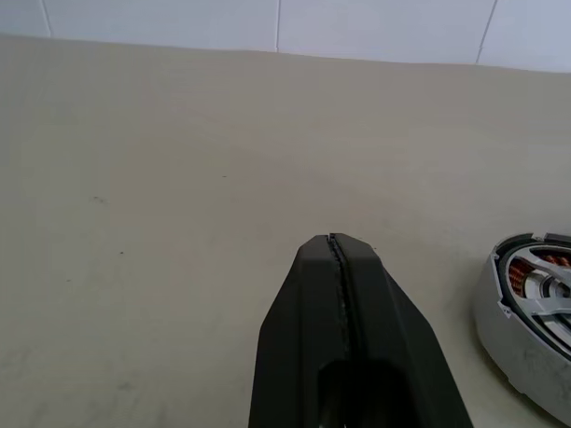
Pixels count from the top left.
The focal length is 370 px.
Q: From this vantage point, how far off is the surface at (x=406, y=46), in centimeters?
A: 62.9 centimeters or so.
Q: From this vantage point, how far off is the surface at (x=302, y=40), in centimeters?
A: 59.8 centimeters or so.
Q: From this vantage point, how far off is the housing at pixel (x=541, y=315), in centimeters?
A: 13.9 centimeters or so.
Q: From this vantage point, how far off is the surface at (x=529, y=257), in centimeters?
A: 16.3 centimeters or so.
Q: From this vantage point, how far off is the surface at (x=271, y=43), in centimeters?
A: 59.3 centimeters or so.
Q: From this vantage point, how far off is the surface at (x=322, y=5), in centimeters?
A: 57.5 centimeters or so.
